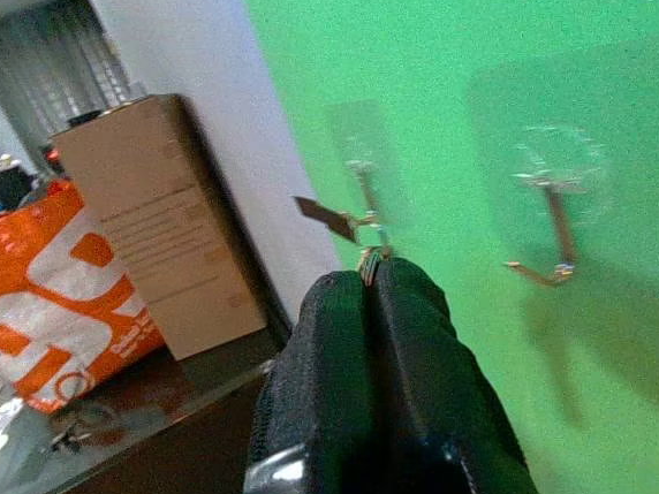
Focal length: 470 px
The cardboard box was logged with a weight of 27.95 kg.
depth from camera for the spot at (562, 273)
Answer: Approx. 124 millimetres.
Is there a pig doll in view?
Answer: No, there isn't
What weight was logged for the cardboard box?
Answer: The logged weight of the cardboard box is 27.95 kg.
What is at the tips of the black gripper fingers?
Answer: Something small and thin, near a hook
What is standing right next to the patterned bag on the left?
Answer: A tall brown cardboard box is standing next to the bag.
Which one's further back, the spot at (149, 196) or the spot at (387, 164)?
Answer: The spot at (149, 196).
